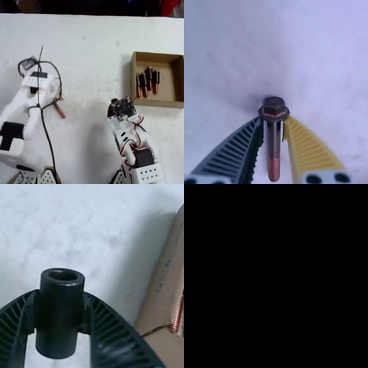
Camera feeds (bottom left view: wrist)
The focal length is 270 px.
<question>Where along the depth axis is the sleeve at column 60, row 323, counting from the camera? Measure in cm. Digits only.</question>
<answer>12.1</answer>
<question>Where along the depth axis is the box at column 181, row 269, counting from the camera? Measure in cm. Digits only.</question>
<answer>17.4</answer>
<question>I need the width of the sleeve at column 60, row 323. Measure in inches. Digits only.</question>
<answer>0.8</answer>
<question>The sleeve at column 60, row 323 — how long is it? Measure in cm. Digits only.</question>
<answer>4.2</answer>
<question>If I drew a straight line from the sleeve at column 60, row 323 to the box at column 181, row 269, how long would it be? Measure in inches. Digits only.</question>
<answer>3.7</answer>
